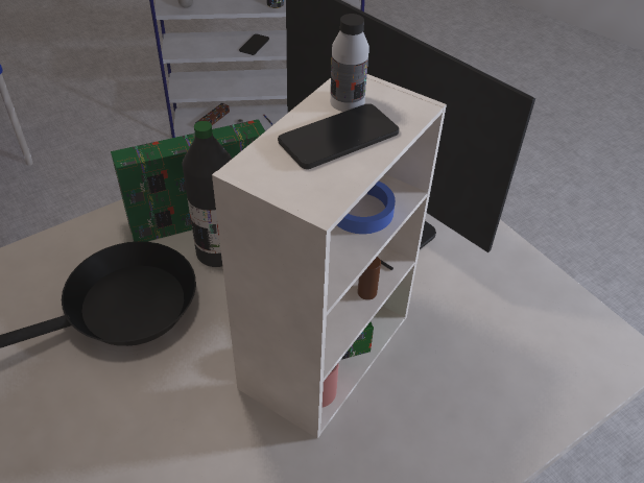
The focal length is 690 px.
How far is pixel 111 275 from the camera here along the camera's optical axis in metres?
1.344

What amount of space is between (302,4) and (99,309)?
674 mm

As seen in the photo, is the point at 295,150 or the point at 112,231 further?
the point at 112,231

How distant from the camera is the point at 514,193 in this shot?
286.2cm

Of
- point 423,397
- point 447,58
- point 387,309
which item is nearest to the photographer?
point 447,58

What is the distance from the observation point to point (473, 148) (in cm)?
113.7

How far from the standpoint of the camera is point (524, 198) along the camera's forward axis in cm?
284.1

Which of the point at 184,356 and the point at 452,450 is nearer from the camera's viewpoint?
the point at 452,450

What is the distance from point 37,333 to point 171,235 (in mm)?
341

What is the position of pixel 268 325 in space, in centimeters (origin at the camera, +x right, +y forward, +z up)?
(-7.5, 98.3, -12.0)

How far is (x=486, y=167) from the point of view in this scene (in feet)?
3.728

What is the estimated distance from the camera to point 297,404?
1083 mm

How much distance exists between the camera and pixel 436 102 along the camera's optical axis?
37.46 inches

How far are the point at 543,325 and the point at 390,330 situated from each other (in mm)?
290

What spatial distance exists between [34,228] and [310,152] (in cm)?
209.4

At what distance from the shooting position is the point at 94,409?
114.8 centimetres

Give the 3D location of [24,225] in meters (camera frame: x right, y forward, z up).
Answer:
(-1.136, 2.660, 0.060)
